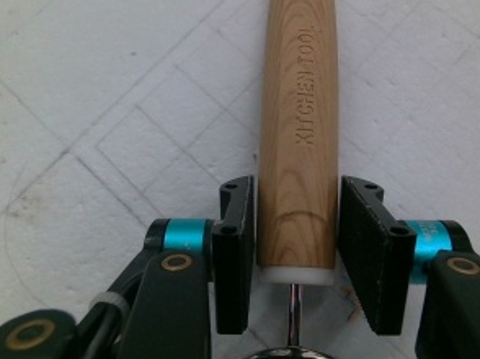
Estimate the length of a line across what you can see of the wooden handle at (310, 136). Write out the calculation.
Real size ≈ 1.9 cm
Opposite edges: (262, 136), (337, 137)
Size in the image = √((337 - 262)² + (137 - 136)²) = 75 px
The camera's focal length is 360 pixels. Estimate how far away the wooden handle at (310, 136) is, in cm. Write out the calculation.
Distance from the camera = focal length · real size / size in the image = 360 · 1.9 / 75 = 9.1 cm
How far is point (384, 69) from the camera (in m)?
0.12
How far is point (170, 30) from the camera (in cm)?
12.8
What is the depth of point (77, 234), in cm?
11.3
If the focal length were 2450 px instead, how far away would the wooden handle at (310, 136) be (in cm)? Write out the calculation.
Distance from the camera = focal length · real size / size in the image = 2450 · 1.9 / 75 = 62.1 cm
